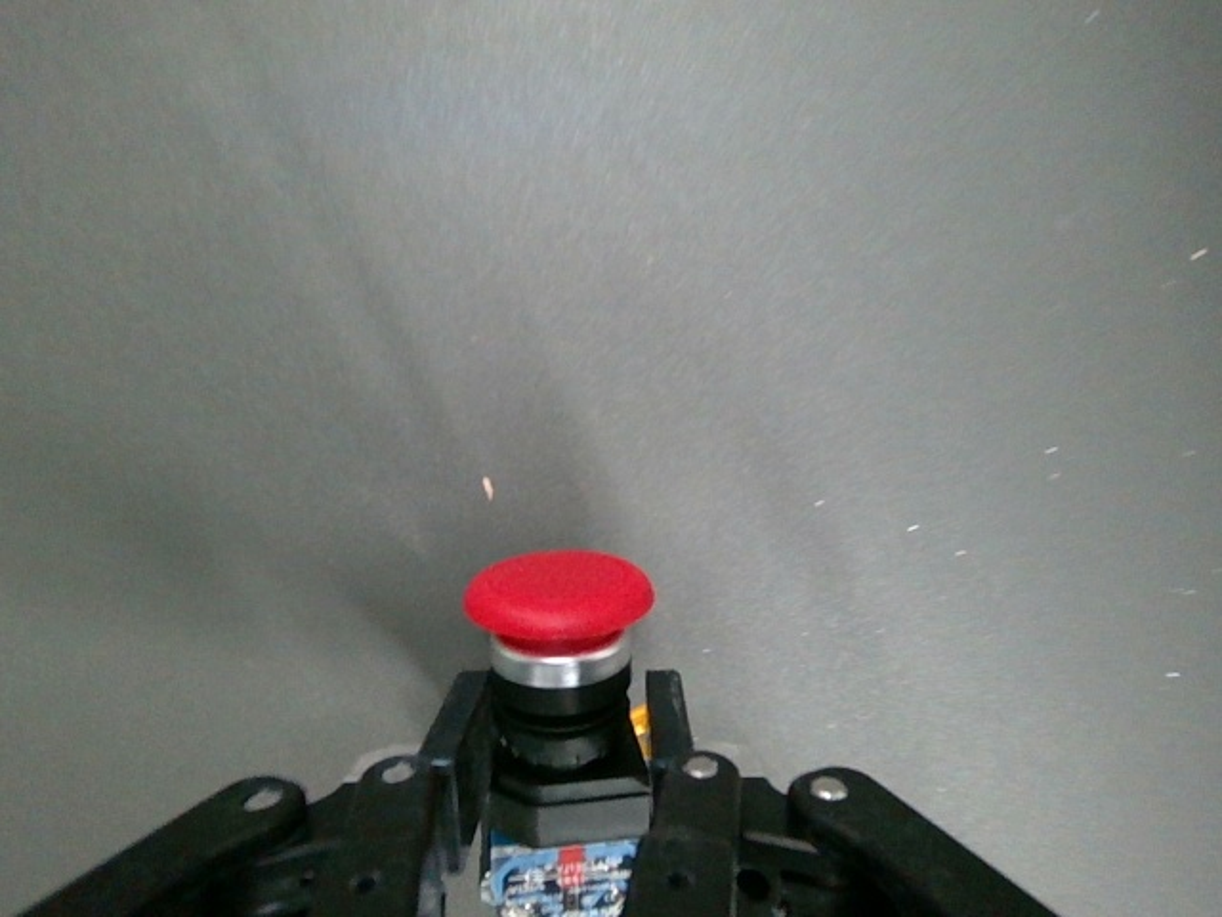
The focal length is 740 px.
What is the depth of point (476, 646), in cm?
18.1
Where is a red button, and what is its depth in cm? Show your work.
Pixel: (554, 602)
Edge pixels: (464, 602), (652, 602)
Apparent span = 652 - 464 = 188 px
Real span ≈ 3.7 cm
Depth = focal length × real span / apparent span = 740 × 3.7 / 188 = 14.6 cm
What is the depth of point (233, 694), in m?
0.178
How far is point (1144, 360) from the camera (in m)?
0.185
